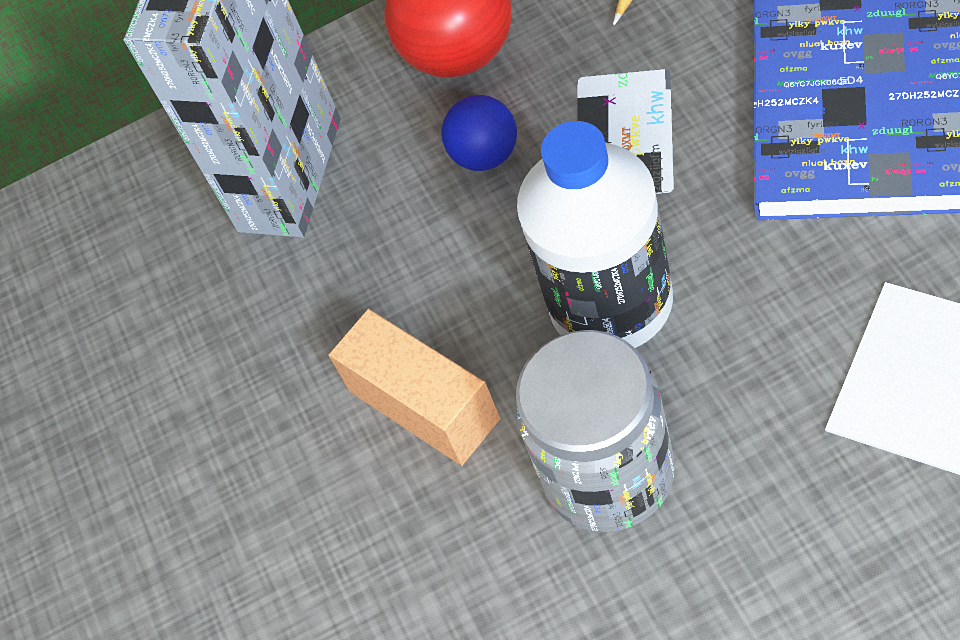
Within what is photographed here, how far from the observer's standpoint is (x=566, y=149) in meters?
0.74

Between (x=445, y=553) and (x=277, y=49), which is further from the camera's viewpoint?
(x=277, y=49)

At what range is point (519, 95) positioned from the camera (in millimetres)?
939

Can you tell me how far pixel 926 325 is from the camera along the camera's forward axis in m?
0.81

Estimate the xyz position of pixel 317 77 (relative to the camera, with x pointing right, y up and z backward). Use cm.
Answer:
(-9.3, 13.9, -91.5)

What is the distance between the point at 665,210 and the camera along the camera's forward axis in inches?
34.63

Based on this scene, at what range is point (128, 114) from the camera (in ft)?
4.74

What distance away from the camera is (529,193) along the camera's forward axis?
771 millimetres

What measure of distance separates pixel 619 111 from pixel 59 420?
361mm

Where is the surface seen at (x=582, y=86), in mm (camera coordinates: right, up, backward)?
(60, 136, -933)

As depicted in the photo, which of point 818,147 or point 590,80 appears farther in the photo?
point 590,80

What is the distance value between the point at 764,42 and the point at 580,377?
276mm

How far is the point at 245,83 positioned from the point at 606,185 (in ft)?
0.67

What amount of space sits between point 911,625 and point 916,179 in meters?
0.24

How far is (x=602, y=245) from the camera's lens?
2.484 ft

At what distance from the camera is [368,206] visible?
92.1 centimetres
